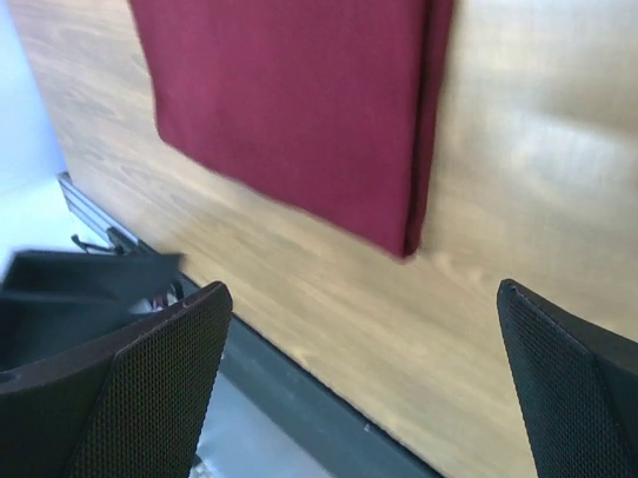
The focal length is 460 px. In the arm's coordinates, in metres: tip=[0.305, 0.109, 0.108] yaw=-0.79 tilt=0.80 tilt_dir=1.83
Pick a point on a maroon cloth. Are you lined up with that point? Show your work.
Maroon cloth: at (297, 57)
Going straight down, the gripper lands at: (506, 195)
Offset right in the image ≈ -0.125 m
Offset up in the image ≈ 0.050 m
Image right, in the arm's axes = (cos(yaw), sin(yaw)) = (cos(-0.79), sin(-0.79)) = (0.704, -0.710)
Image up, in the arm's axes = (-sin(yaw), cos(yaw)) = (0.710, 0.704)
Move = offset right × image right + offset up × image up = -0.125 × (0.704, -0.710) + 0.050 × (0.710, 0.704) = (-0.052, 0.124) m
Target = tip + move = (0.305, 0.109) + (-0.052, 0.124) = (0.253, 0.233) m
Length of the move = √((-0.052)² + 0.124²) = 0.134 m
Lined up (within 0.02 m)? 0.134 ≥ 0.02, so no
